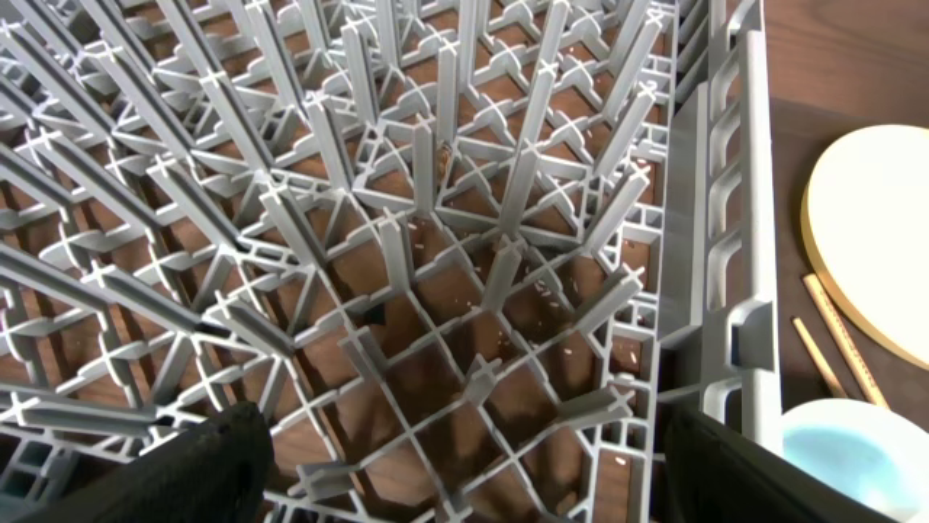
Q1. How far must you still advance to be level with the grey dish rack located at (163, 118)? Report lengths in centimeters.
A1. About 22 cm

Q2. Could you tell me the side and height adjustment to line the gripper up with the grey dish rack? Report lengths in centimeters.
A2. 18 cm to the left and 3 cm up

